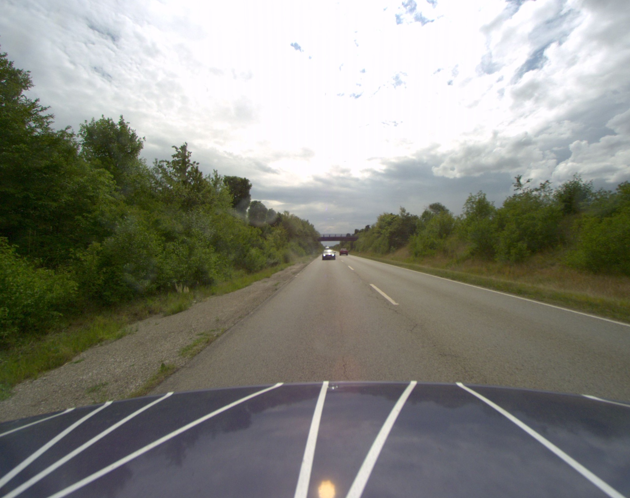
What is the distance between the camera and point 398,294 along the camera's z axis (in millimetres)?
8849

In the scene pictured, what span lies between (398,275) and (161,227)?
464 inches

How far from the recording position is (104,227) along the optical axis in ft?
27.1

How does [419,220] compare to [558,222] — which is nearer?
[558,222]

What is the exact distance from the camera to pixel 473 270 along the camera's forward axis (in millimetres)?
14987

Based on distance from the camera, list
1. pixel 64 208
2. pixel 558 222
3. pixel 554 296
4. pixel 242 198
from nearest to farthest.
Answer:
pixel 554 296 < pixel 64 208 < pixel 558 222 < pixel 242 198

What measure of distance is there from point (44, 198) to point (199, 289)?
5.46 m

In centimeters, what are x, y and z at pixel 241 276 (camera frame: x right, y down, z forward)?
(-460, 171, 1645)

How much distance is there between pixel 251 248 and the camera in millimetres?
20137

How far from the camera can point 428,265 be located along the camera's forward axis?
2167cm

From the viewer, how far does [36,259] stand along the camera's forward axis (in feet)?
24.4

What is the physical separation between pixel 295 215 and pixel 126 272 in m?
59.0

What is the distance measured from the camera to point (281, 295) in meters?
9.63

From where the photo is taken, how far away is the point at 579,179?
47.4 ft

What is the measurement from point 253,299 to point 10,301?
5.68m

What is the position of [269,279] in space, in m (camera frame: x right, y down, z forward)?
(-2.83, 1.95, 16.36)

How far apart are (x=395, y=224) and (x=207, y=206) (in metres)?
33.1

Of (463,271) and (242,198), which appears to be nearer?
(463,271)

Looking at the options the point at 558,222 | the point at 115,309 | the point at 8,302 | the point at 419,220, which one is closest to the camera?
the point at 8,302

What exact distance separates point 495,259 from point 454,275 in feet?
10.8

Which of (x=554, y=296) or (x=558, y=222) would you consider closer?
(x=554, y=296)

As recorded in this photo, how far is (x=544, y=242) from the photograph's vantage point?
42.4 feet

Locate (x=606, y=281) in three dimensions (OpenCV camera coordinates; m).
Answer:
(9.80, 1.10, 8.27)
